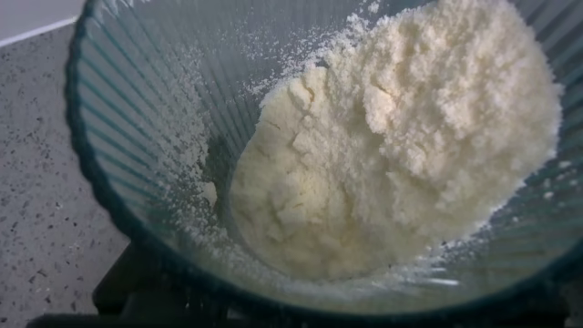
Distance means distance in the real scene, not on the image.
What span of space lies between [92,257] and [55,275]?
0.020 meters

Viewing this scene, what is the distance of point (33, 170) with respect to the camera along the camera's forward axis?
174 millimetres

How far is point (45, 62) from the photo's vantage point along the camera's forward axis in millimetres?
205

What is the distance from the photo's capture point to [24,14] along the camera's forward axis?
20.2 centimetres

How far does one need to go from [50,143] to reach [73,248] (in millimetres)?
71

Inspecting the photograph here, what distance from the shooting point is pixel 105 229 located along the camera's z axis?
0.517 feet

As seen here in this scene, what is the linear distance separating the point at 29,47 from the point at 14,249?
146mm

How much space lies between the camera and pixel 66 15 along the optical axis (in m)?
0.208

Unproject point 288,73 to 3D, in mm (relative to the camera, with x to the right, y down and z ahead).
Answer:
(1, -43, 141)

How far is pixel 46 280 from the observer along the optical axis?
5.89 inches

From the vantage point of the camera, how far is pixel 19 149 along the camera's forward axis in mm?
180

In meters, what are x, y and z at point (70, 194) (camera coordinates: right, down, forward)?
(-0.123, 0.018, 0.167)

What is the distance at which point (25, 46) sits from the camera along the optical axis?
0.212 metres

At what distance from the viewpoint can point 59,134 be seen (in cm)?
18.2

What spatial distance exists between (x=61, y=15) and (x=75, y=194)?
0.447ft

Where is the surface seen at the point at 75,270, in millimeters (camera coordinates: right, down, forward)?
(-109, 55, 150)
